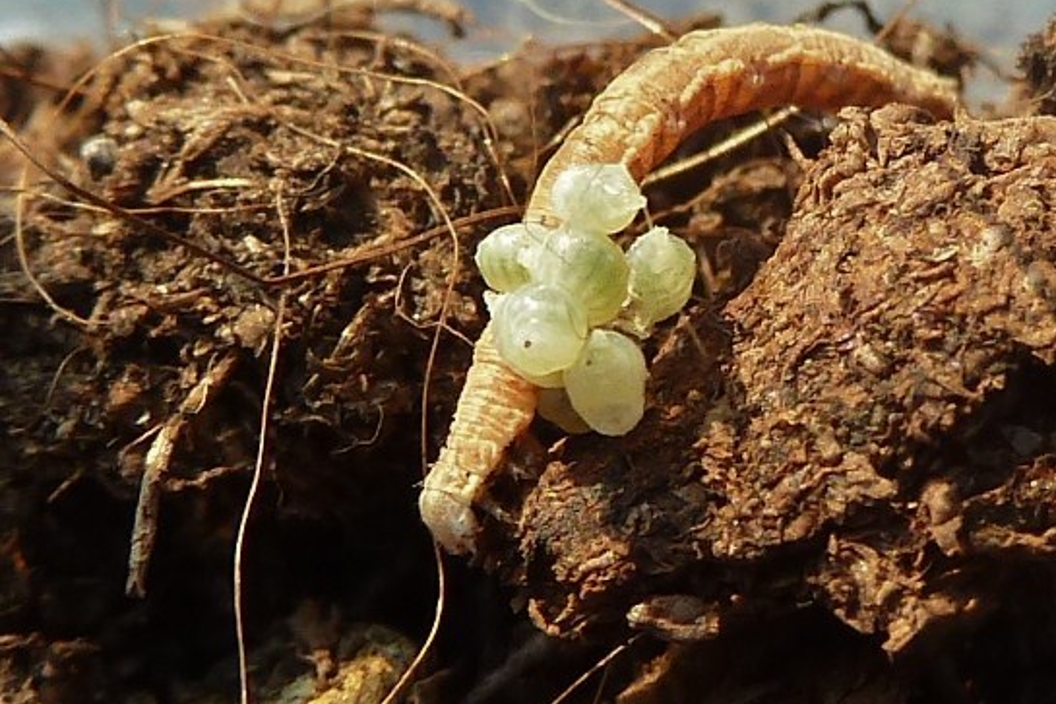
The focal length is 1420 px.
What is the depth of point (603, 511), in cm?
3.1
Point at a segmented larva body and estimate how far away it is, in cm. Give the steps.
Position in the image: (642, 148)
Endpoints: (421, 512), (805, 28)
Size in pixels = sqrt((805 - 421)**2 + (512 - 28)**2) = 618 px
Physical size ~ 1.6 cm
Distance = focal length * physical size / size in pixels = 1420 * 1.6 / 618 = 3.7 cm
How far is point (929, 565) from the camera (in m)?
0.03
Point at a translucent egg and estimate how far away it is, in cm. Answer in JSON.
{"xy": [657, 278], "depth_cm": 3.2}
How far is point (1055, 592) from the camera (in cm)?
3.6
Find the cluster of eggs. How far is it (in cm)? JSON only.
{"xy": [584, 299], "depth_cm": 3.0}
